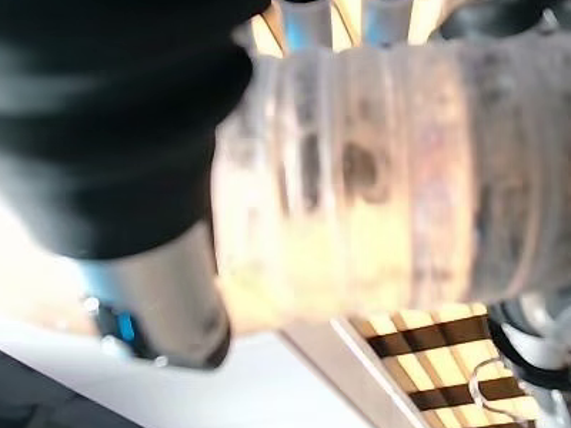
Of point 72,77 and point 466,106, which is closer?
point 72,77

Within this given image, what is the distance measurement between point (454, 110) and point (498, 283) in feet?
0.12

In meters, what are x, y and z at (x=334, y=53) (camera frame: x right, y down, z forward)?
(0.011, -0.035, 0.096)

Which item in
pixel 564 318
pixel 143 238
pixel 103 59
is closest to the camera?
pixel 103 59

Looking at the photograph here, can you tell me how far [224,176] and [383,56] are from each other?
4.2 centimetres

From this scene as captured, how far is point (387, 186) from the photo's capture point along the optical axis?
0.281 ft

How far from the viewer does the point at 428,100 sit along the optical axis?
0.280 feet

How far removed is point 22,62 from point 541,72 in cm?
8.6

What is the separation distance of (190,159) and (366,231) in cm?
3.9

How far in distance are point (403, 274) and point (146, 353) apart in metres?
0.05

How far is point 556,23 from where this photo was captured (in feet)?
0.31

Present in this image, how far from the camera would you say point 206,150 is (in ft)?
0.22

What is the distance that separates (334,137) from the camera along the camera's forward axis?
86 mm

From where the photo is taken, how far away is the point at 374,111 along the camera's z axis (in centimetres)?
8.6

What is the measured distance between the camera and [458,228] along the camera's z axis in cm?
8.5

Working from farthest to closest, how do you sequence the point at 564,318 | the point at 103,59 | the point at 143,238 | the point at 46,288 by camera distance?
the point at 564,318, the point at 46,288, the point at 143,238, the point at 103,59

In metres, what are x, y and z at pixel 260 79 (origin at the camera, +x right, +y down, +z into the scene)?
(-0.005, -0.027, 0.088)

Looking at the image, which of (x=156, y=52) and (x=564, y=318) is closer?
(x=156, y=52)

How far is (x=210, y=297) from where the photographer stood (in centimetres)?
9.1

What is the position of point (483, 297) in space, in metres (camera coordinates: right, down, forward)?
(0.043, 0.018, 0.095)

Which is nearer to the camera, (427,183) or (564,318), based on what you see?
(427,183)

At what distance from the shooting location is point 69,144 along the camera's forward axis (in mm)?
58

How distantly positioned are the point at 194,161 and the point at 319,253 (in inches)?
1.39
